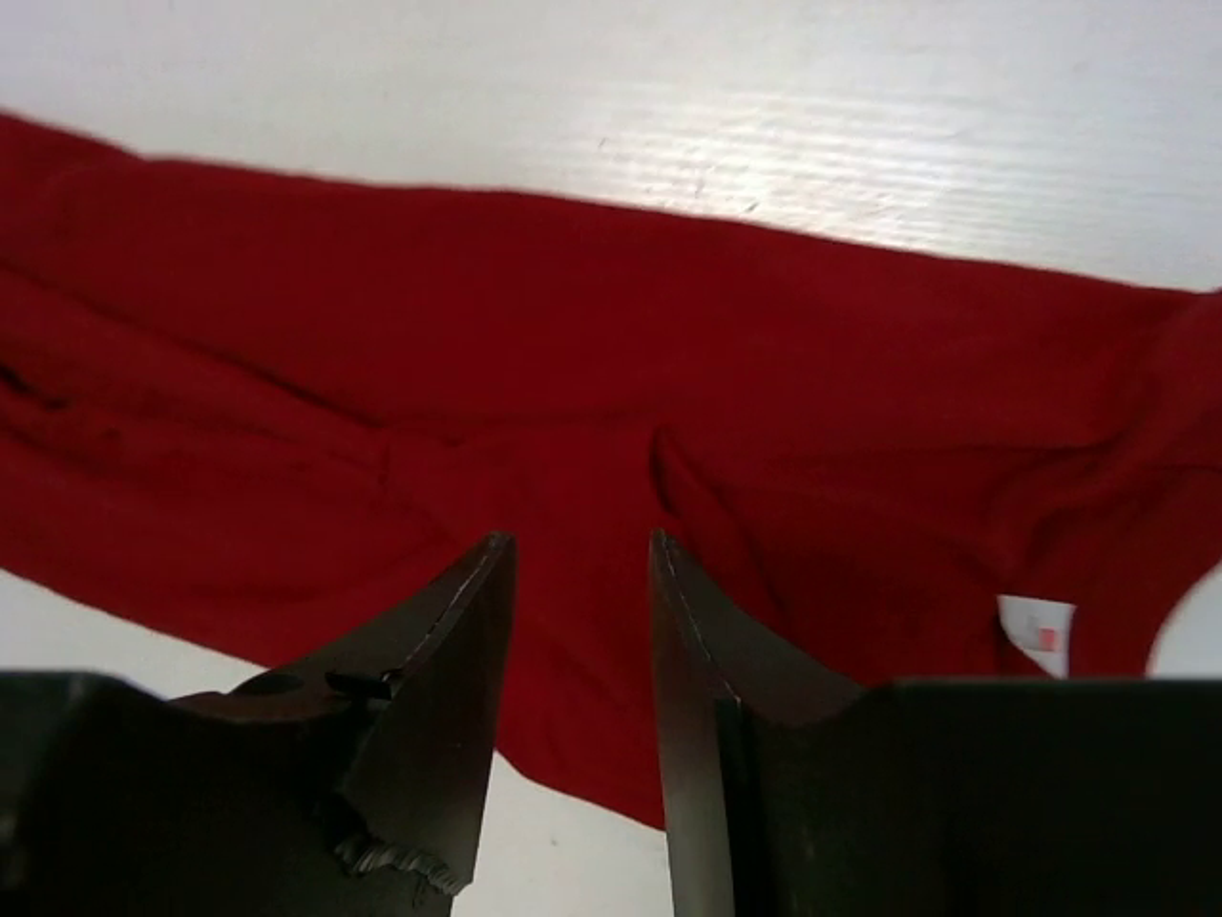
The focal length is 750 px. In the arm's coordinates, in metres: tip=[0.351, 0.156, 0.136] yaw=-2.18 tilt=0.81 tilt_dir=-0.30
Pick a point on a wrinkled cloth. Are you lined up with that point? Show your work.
Wrinkled cloth: at (478, 325)
Where the gripper would land if lowered vertically: (689, 484)
Offset right in the picture ≈ -0.080 m
Offset up in the picture ≈ 0.052 m
Picture right, in the arm's axes = (cos(yaw), sin(yaw)) = (cos(-2.18), sin(-2.18)) = (-0.572, -0.820)
Picture up, in the arm's axes = (-sin(yaw), cos(yaw)) = (0.820, -0.572)
Move = offset right * picture right + offset up * picture up = -0.080 * (-0.572, -0.820) + 0.052 * (0.820, -0.572) = (0.088, 0.036) m
Target = tip + move = (0.351, 0.156) + (0.088, 0.036) = (0.439, 0.192) m
Length of the move = sqrt(0.088^2 + 0.036^2) = 0.095 m
Lined up (within 0.02 m)? 0.095 >= 0.02, so no
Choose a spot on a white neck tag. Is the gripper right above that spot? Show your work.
White neck tag: at (1037, 627)
Where the gripper would land if lowered vertically: (689, 484)
Offset right in the picture ≈ 0.110 m
Offset up in the picture ≈ -0.042 m
Picture right, in the arm's axes = (cos(yaw), sin(yaw)) = (cos(-2.18), sin(-2.18)) = (-0.572, -0.820)
Picture up, in the arm's axes = (-sin(yaw), cos(yaw)) = (0.820, -0.572)
Move = offset right * picture right + offset up * picture up = 0.110 * (-0.572, -0.820) + (-0.042) * (0.820, -0.572) = (-0.097, -0.066) m
Target = tip + move = (0.351, 0.156) + (-0.097, -0.066) = (0.254, 0.090) m
Length of the move = sqrt((-0.097)^2 + (-0.066)^2) = 0.117 m
Lined up (within 0.02 m)? 0.117 >= 0.02, so no
